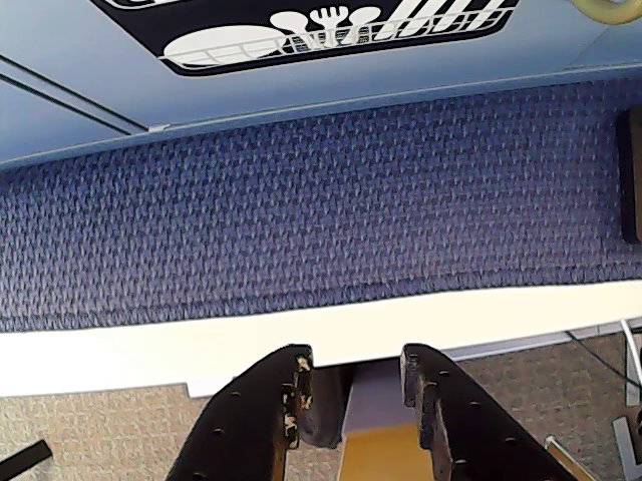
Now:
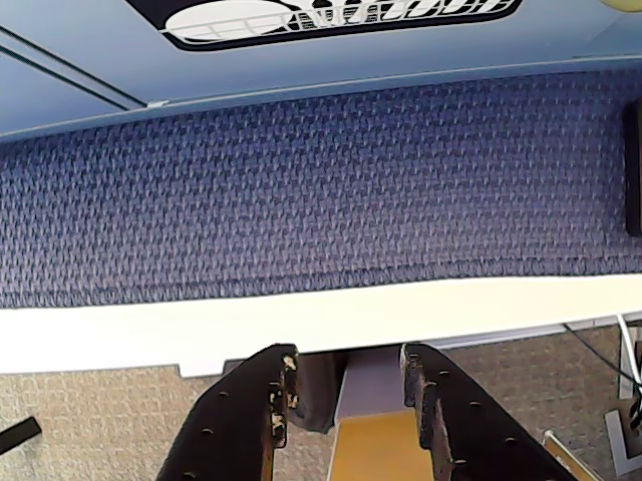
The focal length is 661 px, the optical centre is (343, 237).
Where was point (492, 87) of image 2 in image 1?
[485, 102]
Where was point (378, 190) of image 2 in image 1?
[377, 206]
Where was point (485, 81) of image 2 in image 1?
[478, 96]
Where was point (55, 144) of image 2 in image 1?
[59, 169]
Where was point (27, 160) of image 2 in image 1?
[32, 186]
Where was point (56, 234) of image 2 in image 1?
[62, 258]
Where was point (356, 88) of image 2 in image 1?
[353, 107]
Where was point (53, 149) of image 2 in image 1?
[57, 175]
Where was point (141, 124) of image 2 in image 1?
[143, 148]
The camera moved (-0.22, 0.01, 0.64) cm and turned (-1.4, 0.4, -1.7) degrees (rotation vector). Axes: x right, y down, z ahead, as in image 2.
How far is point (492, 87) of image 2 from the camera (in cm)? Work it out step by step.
Match in image 1: (485, 102)
Lens distortion: small
Without the rotation = (485, 102) rotated by (1.4, -0.4, 1.7) degrees = (485, 90)
Shift in x = 485 - 492 = -7 px, too small to triangulate
Estimated depth ≈ 35.5 cm
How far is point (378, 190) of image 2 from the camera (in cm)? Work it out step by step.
Match in image 1: (377, 206)
Lens distortion: small
Without the rotation = (377, 206) rotated by (1.4, -0.4, 1.7) degrees = (374, 191)
Shift in x = 374 - 378 = -4 px, too small to triangulate
Estimated depth ≈ 36.5 cm
